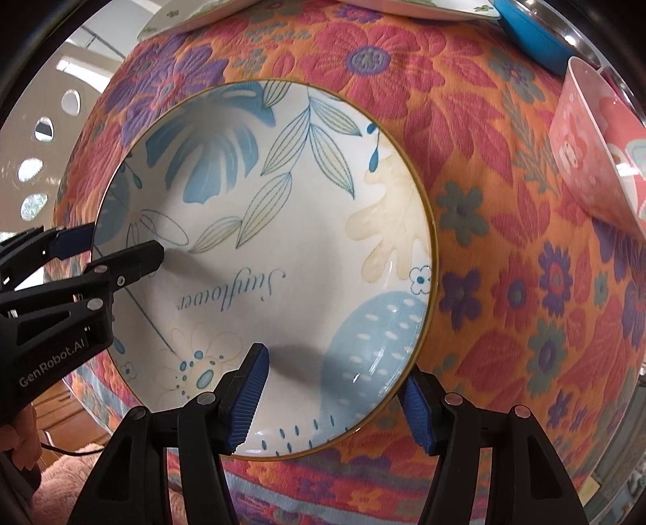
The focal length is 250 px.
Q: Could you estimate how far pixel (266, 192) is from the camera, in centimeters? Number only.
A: 11.3
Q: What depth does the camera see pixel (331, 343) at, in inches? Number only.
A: 4.1
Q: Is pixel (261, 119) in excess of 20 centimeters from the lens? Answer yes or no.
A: no
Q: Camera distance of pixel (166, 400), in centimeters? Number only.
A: 10.9
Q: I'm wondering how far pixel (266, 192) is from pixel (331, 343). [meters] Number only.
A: 0.076
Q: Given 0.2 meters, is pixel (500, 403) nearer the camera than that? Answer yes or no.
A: yes
